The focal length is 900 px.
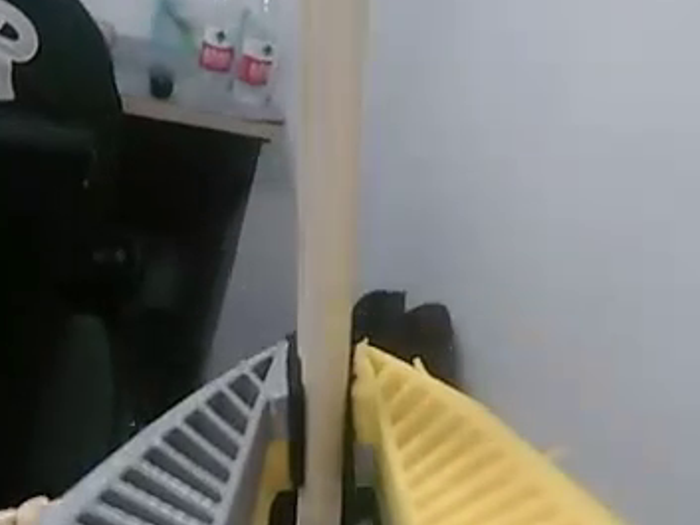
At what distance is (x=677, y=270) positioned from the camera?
2.698 ft

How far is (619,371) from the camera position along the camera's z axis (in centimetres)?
88.1

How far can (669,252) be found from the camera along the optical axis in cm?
83.4

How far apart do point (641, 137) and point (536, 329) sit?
0.808ft

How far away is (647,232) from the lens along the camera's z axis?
0.860 m

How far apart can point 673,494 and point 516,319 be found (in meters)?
0.280

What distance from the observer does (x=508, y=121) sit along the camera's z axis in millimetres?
1074

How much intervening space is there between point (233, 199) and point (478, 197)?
21.79 inches

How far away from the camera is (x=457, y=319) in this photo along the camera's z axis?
1137mm

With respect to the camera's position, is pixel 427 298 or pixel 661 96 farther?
pixel 427 298

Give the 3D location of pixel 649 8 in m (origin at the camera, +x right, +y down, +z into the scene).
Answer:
(0.302, -0.256, 0.883)

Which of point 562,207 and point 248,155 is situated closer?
point 562,207

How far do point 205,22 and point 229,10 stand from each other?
4.5 cm

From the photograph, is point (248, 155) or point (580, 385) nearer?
point (580, 385)

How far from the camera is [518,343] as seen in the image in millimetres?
1025

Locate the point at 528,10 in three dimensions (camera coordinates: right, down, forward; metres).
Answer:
(0.215, -0.304, 1.063)

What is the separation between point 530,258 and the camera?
1.018 metres
